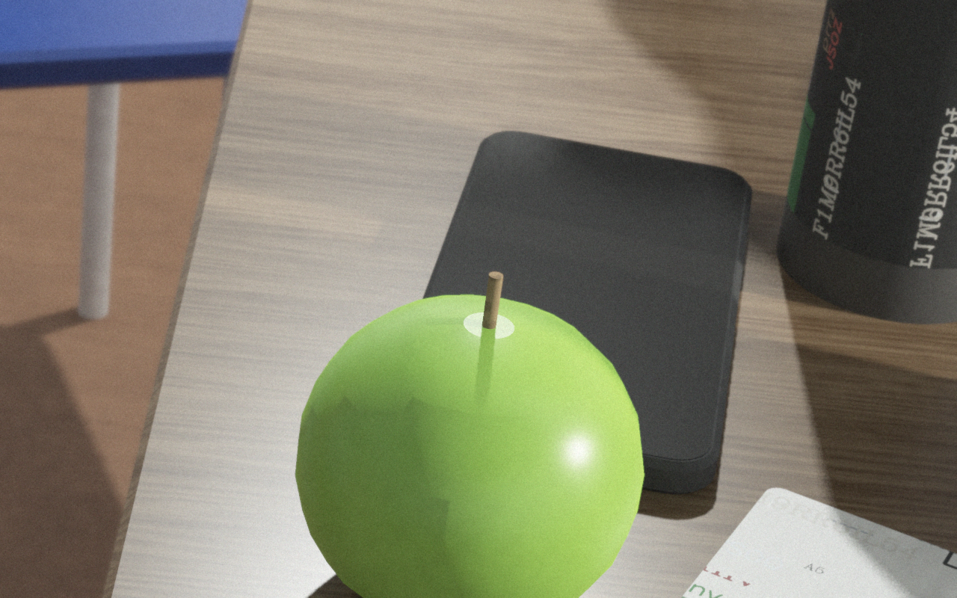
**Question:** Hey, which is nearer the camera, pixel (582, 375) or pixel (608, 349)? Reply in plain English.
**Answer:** In this photo, of pixel (582, 375) and pixel (608, 349), the one closer to the camera is pixel (582, 375).

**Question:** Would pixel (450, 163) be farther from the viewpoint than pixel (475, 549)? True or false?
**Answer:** True.

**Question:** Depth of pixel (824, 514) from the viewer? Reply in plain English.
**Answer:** The range from the camera to pixel (824, 514) is 0.485 m.

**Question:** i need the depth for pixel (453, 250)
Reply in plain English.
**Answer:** The depth at pixel (453, 250) is 0.548 m.

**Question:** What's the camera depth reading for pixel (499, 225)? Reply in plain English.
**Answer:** Looking through the camera, pixel (499, 225) is about 0.561 m away.

